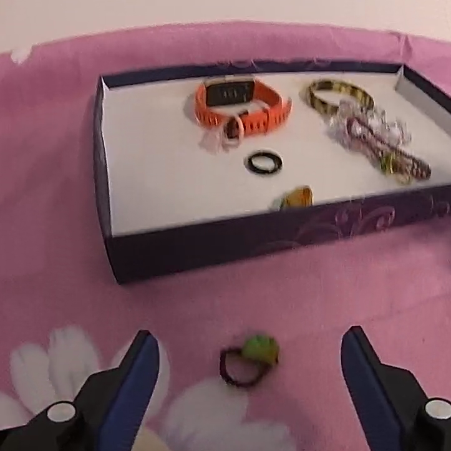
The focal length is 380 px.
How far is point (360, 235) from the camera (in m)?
0.208
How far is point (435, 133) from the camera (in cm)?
30.7
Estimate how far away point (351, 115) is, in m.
0.290
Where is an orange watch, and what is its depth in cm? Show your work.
Pixel: (232, 90)
Endpoints: (194, 114), (291, 105)
Span in the image = √((291 − 194)² + (114 − 105)²) = 97 px
Real span ≈ 7.2 cm
Depth = focal length × real span / span in the image = 380 × 7.2 / 97 = 28.2 cm
